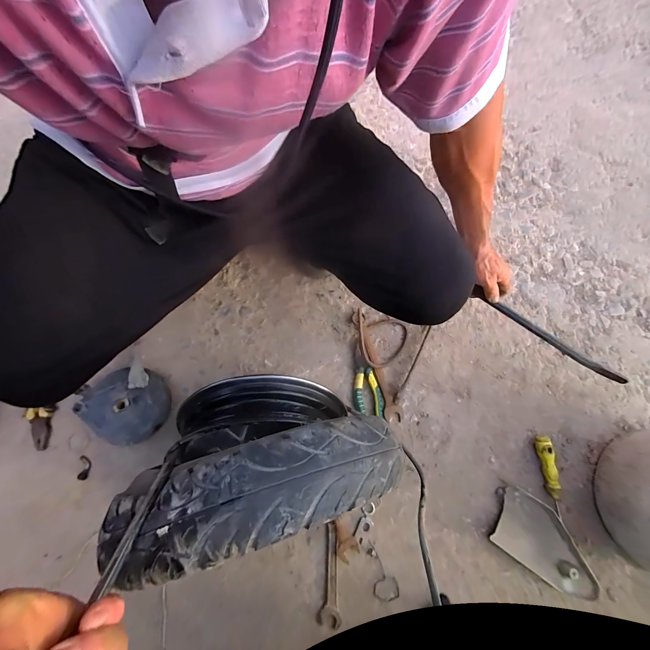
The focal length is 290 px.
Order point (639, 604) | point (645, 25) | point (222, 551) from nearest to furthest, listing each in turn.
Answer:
1. point (222, 551)
2. point (639, 604)
3. point (645, 25)

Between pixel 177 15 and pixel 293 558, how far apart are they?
0.72 meters

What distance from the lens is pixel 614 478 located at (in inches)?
21.53

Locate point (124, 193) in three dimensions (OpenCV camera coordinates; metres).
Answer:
(-0.260, -0.170, 0.378)

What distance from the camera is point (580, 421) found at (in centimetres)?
63.5

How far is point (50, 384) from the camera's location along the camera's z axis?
0.41 metres

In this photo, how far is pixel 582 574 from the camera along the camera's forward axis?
21.43 inches

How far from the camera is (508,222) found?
755 millimetres

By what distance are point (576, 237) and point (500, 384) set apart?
1.462 feet

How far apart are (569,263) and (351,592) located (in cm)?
88.3

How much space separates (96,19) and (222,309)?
0.55m

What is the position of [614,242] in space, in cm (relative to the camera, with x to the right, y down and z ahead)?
(73.7, -20.9, 74.4)

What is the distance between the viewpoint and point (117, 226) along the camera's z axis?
1.286 ft

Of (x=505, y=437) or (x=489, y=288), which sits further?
(x=505, y=437)

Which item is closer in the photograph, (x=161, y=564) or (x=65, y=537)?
(x=161, y=564)

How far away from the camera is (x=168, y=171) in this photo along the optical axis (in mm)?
350

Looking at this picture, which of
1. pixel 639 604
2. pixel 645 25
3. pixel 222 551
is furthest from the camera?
pixel 645 25

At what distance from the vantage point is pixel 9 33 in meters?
0.15

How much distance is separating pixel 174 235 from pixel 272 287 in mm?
301

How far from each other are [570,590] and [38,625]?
0.79 meters

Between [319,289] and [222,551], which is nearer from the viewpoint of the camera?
[222,551]

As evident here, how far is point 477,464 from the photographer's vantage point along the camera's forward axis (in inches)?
23.72

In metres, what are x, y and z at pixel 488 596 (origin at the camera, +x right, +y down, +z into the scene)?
(0.303, 0.503, 0.541)
